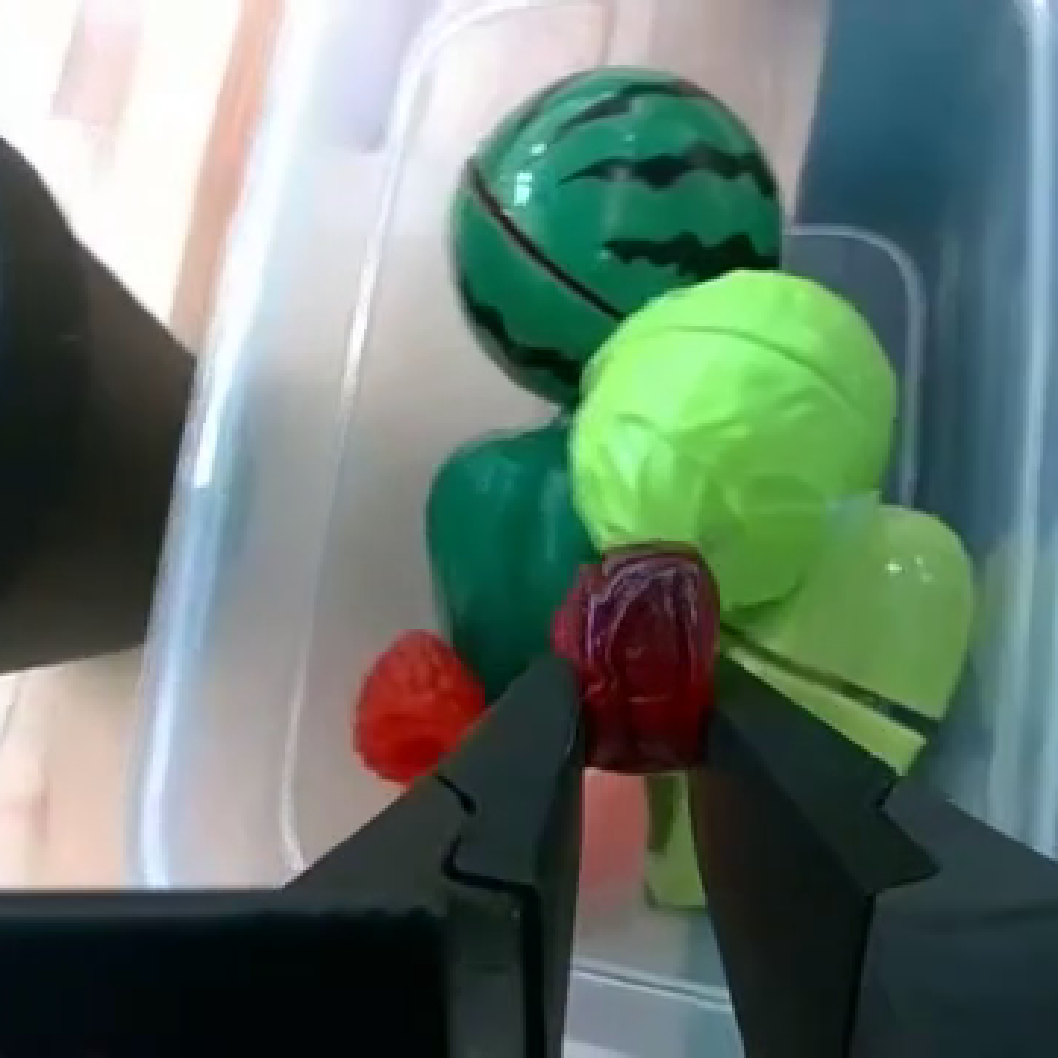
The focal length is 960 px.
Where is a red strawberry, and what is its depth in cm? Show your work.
Location: (409, 706)
Edge pixels: (359, 758), (459, 658)
Apparent size = √((459 - 359)² + (758 - 658)²) = 141 px
True size ≈ 2.3 cm
Distance from the camera = focal length · true size / apparent size = 960 · 2.3 / 141 = 15.7 cm
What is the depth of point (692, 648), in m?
0.097
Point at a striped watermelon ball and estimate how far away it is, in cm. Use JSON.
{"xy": [615, 192], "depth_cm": 15.4}
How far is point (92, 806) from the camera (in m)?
0.226
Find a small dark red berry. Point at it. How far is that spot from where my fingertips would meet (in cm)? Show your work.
Where the fingertips would meet: pixel (650, 704), depth ≈ 11.0 cm
Small dark red berry: pixel (639, 648), depth ≈ 9.6 cm
Forward = object depth - fingertip depth = 9.6 - 11.0 = -1.4 cm
Right of the fingertips ≈ -0.2 cm
Down from the fingertips ≈ -0.8 cm
Total distance = √(forward² + right² + down²) = √((-1.4)² + (-0.2)² + (-0.8)²) = 1.6 cm
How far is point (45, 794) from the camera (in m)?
0.230
